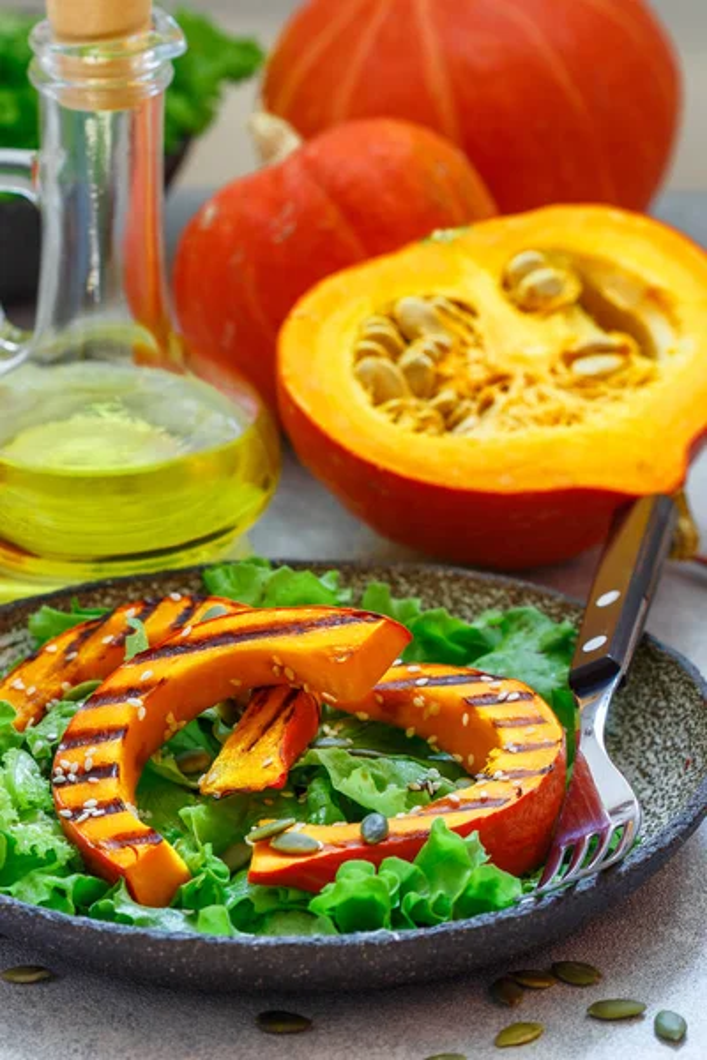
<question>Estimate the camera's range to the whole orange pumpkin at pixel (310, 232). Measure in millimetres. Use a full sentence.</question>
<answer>The distance from the camera to the whole orange pumpkin at pixel (310, 232) is 1249 mm.</answer>
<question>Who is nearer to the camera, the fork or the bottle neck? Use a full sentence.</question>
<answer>The nearer to the camera, of the fork and the bottle neck, is the fork.</answer>
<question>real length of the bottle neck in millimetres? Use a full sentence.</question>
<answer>Measured along its longest side, the bottle neck is about 133 mm.</answer>
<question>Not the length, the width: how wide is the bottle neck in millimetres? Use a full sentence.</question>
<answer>A grasp on the bottle neck requires a jaw opening of about 51 mm.</answer>
